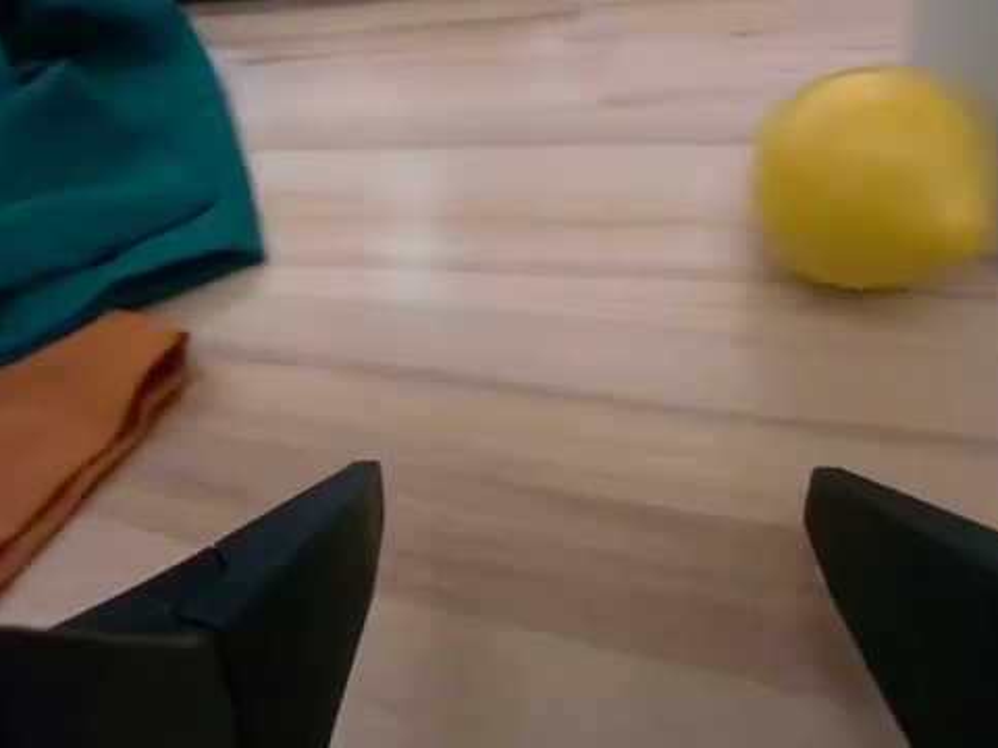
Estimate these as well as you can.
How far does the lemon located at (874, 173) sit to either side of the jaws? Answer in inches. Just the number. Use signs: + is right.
2.2
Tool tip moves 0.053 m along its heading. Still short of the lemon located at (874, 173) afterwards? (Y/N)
N
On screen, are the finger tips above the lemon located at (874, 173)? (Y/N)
N
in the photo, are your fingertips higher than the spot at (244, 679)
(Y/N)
Y
